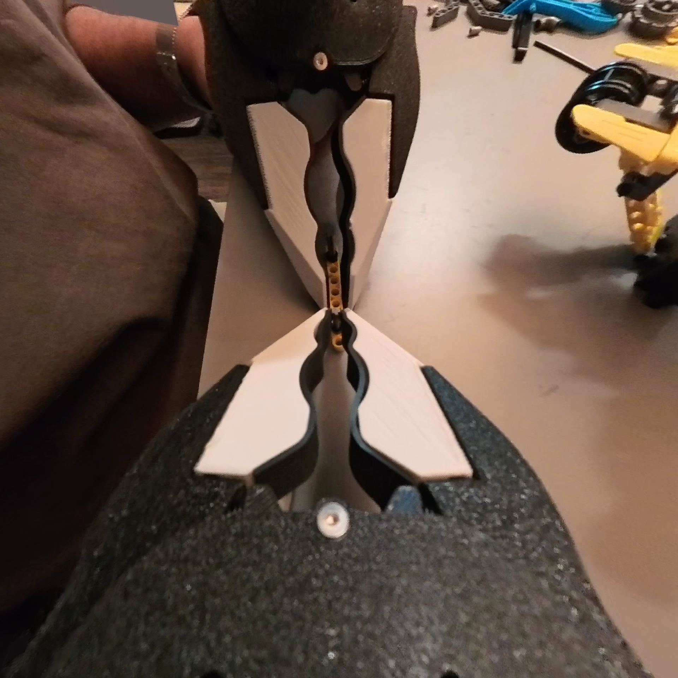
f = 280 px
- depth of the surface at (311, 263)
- It's about 0.152 meters away.
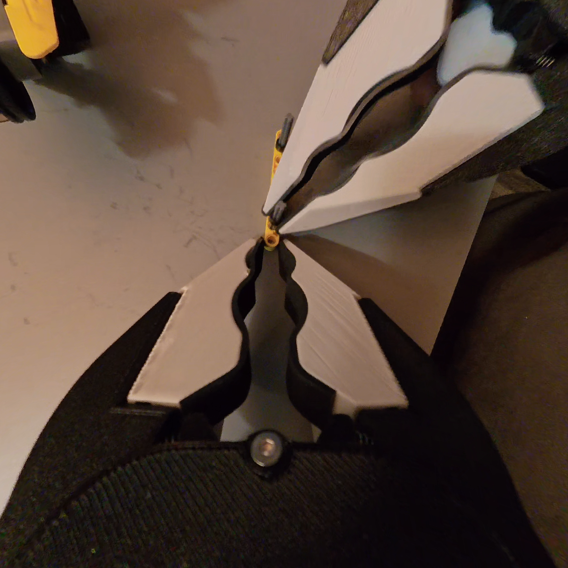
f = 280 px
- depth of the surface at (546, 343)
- It's about 0.143 meters away.
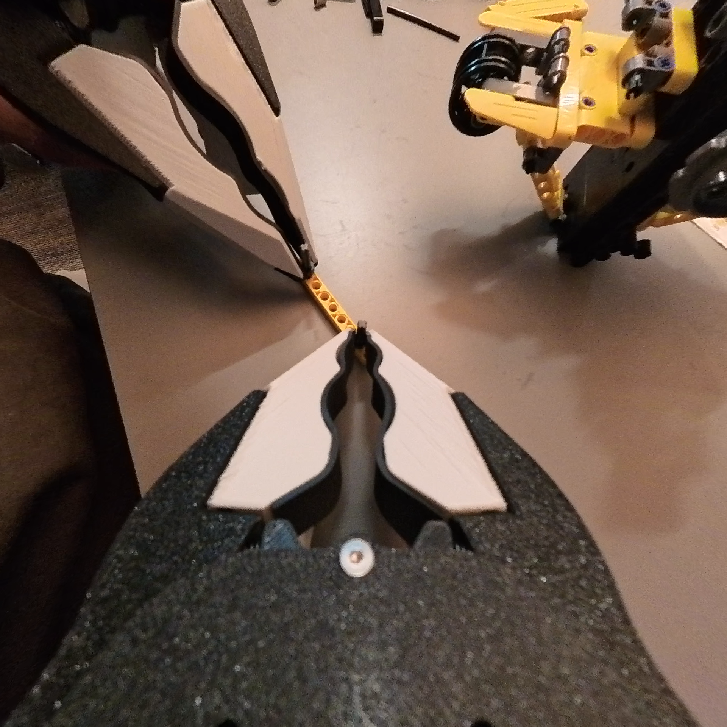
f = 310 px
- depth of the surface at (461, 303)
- It's about 0.178 meters away.
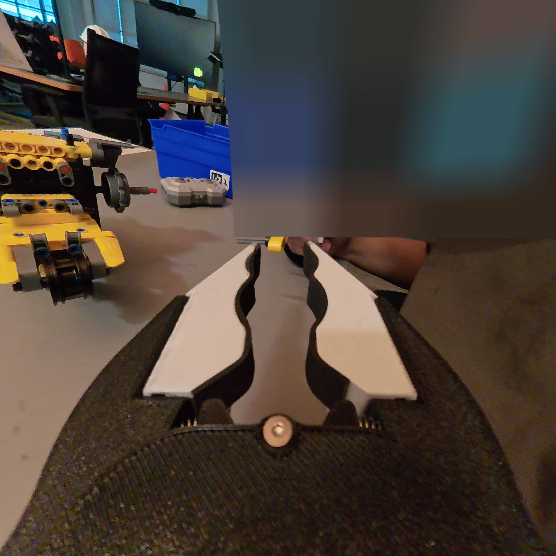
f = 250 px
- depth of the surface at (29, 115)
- It's about 3.280 meters away.
